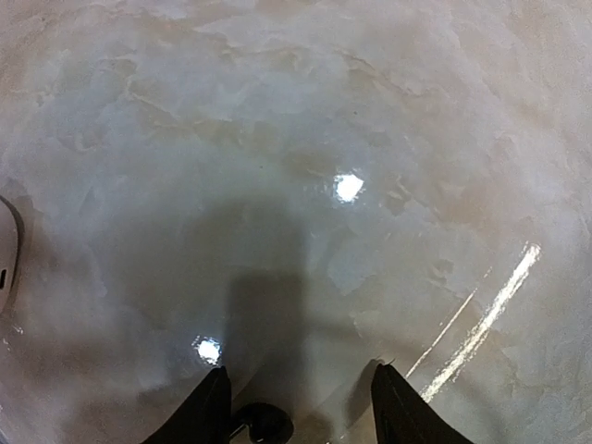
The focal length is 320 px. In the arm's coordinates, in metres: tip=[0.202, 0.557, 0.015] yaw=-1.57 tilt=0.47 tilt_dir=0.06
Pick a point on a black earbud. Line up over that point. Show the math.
Black earbud: at (270, 425)
Going straight down, the gripper lands at: (301, 380)
Error right in the image ≈ -0.011 m
Error up in the image ≈ -0.017 m
Image right, in the arm's axes = (cos(yaw), sin(yaw)) = (cos(-1.57), sin(-1.57)) = (0.001, -1.000)
Image up, in the arm's axes = (-sin(yaw), cos(yaw)) = (1.000, 0.001)
Move = error right · image right + error up · image up = -0.011 · (0.001, -1.000) + (-0.017) · (1.000, 0.001) = (-0.017, 0.011) m
New position = tip + move = (0.202, 0.557) + (-0.017, 0.011) = (0.185, 0.568) m
Distance to move = √((-0.017)² + 0.011²) = 0.02025 m
Lined up already (within 0.02 m)? 0.02025 ≥ 0.02, so no
